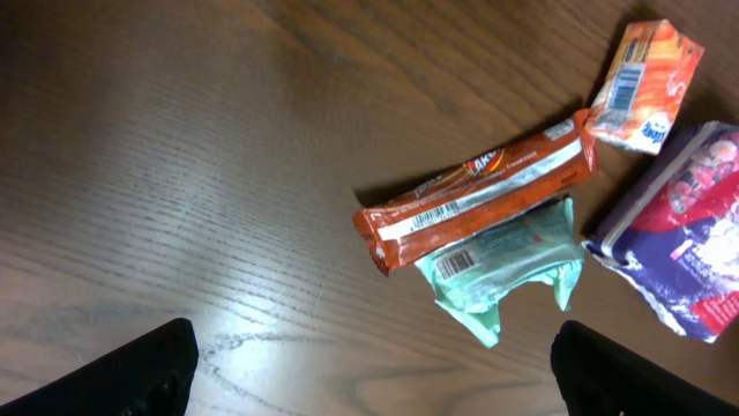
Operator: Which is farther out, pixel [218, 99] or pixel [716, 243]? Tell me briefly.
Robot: Looks like pixel [716, 243].
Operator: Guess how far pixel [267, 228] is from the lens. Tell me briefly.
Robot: Estimated at 9.5 inches.
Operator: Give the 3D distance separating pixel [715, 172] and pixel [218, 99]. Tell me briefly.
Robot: Around 12.4 inches.
